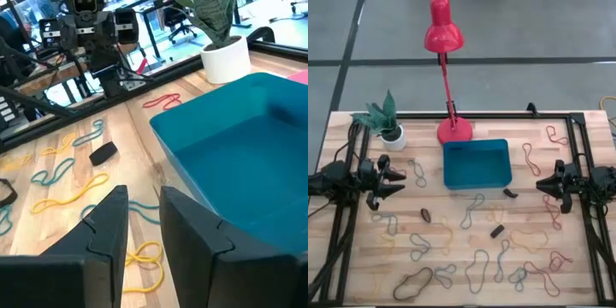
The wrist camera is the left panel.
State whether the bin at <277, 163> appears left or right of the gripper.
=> right
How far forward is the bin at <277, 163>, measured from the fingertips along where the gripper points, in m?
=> 0.214 metres
